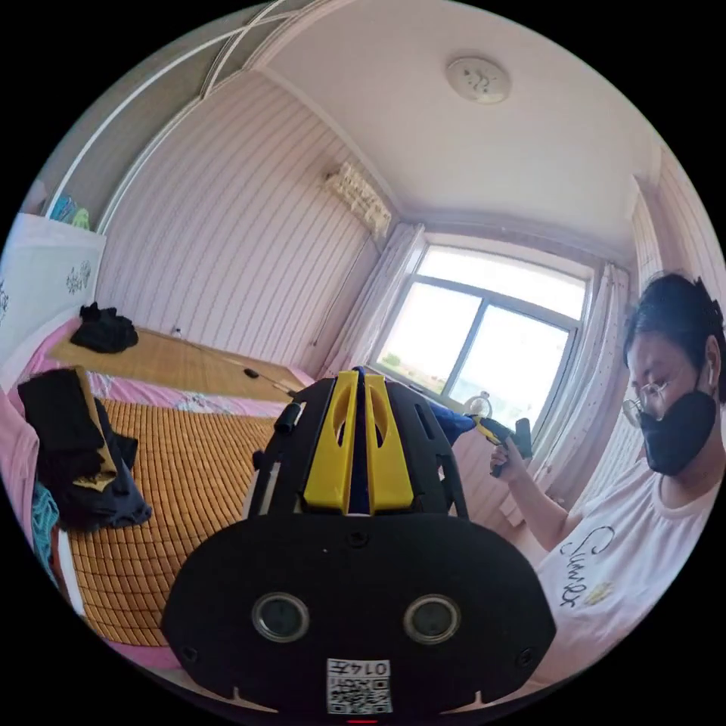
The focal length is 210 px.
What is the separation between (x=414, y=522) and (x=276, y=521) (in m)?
0.039

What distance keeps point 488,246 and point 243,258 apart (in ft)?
10.144

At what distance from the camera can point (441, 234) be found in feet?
8.575

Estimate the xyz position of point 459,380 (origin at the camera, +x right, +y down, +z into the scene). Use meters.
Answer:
(1.122, 0.127, 2.438)

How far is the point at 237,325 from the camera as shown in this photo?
205.8 cm

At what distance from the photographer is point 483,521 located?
1.707 metres

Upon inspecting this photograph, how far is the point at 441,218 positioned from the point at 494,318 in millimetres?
1668

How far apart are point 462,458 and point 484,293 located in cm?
213.3

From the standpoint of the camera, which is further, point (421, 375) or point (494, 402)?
point (421, 375)

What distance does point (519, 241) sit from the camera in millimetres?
2033

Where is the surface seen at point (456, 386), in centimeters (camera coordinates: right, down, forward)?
(108.5, 19.1, 244.4)

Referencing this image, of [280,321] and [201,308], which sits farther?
[280,321]

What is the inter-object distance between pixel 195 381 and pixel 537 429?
318.9cm

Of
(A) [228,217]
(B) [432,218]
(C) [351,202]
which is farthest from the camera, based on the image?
(B) [432,218]

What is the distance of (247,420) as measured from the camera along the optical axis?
3.934 feet

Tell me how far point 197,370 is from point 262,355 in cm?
108.5

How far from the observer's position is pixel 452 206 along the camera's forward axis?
2.236 m

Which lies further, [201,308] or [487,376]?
[487,376]

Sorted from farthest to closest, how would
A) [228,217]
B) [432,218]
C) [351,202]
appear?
[432,218]
[351,202]
[228,217]

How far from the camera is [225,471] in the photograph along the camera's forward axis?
2.437 ft

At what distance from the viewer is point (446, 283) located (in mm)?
2814

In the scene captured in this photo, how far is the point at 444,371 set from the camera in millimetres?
2563

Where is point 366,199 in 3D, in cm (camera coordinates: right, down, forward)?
(-0.4, -202.0, 204.4)
